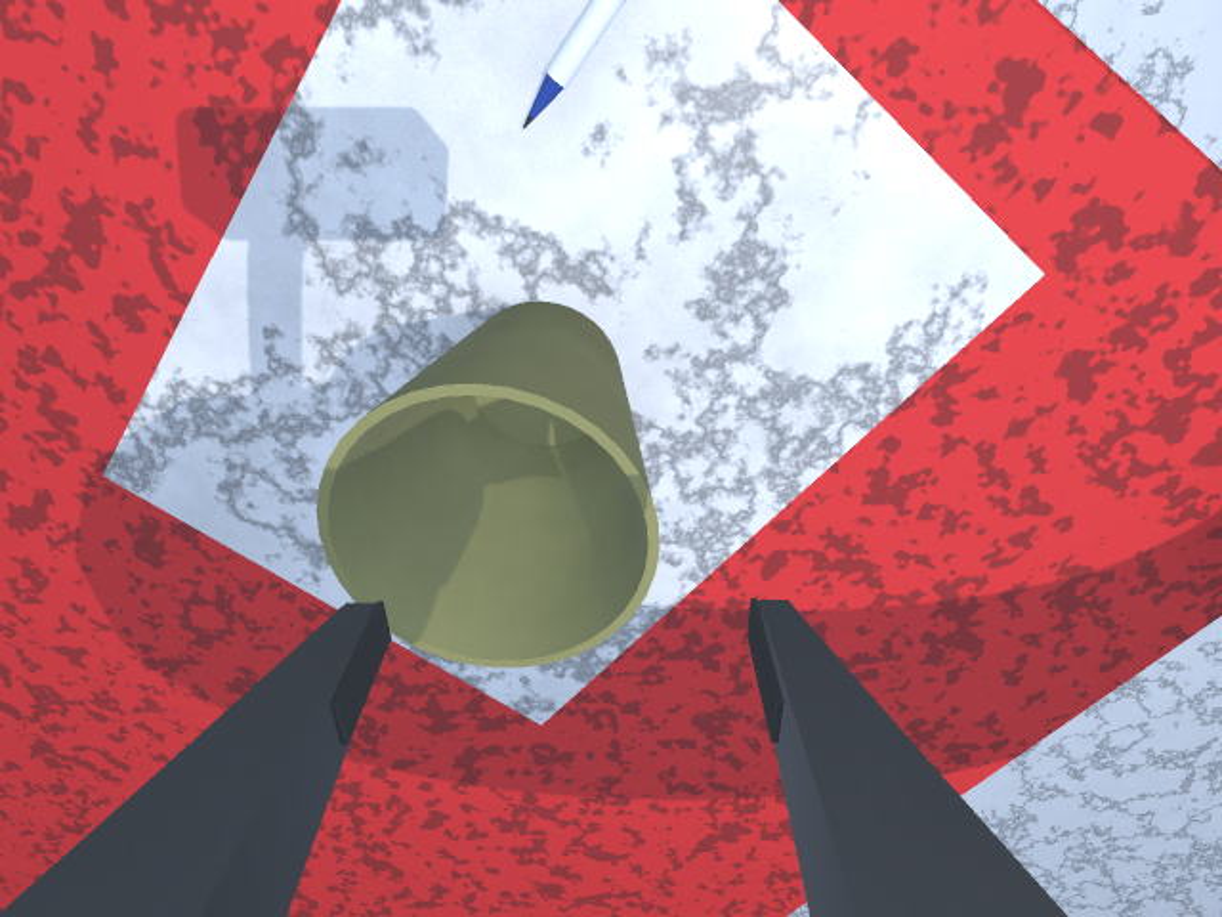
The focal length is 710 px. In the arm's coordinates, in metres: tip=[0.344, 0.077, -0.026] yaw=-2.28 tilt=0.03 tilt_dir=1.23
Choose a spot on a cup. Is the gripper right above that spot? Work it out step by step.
Cup: pixel (499, 497)
Spot straight below the gripper: (594, 433)
Error right in the picture: about -0.042 m
Error up in the picture: about -0.061 m
Picture right, in the arm's axes = (cos(yaw), sin(yaw)) = (cos(-2.28), sin(-2.28)) = (-0.651, -0.759)
Picture up, in the arm's axes = (-sin(yaw), cos(yaw)) = (0.759, -0.651)
Move = error right * picture right + error up * picture up = -0.042 * (-0.651, -0.759) + (-0.061) * (0.759, -0.651) = (-0.019, 0.072) m
Goal = tip + move = (0.344, 0.077) + (-0.019, 0.072) = (0.325, 0.149) m
Distance to move = sqrt((-0.019)^2 + 0.072^2) = 0.074 m
Lined up (within 0.02 m)? 0.074 >= 0.02, so no
